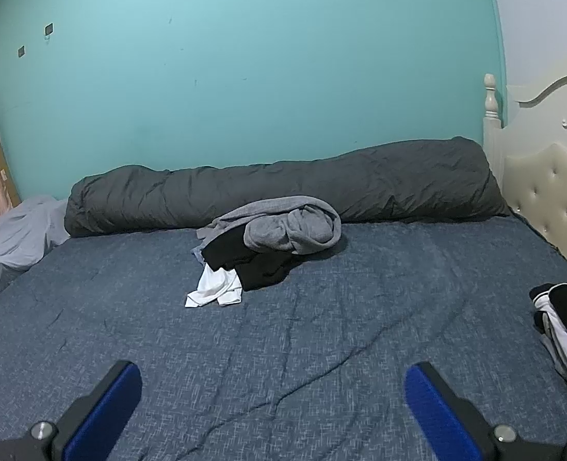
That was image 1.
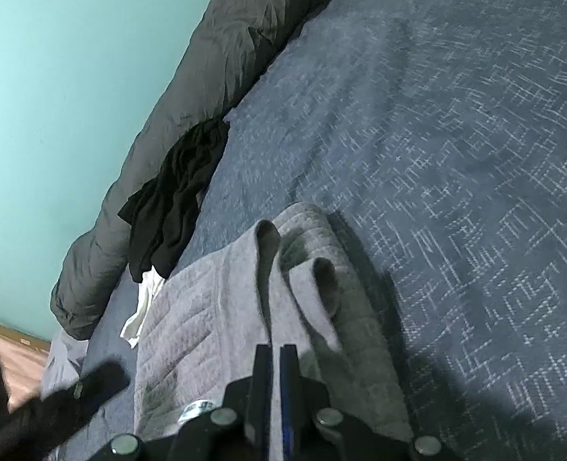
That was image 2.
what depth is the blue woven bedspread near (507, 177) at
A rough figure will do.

14cm

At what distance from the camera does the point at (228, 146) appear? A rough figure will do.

69cm

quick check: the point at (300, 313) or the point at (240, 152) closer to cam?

the point at (300, 313)

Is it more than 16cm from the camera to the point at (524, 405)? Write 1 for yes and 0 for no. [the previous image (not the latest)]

1

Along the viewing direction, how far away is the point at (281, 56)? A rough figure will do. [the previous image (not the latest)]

121cm

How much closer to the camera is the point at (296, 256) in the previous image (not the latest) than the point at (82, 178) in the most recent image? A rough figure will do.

21cm

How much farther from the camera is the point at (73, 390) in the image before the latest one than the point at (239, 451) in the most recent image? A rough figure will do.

41cm

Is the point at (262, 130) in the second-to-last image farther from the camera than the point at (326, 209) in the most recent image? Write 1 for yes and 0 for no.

1

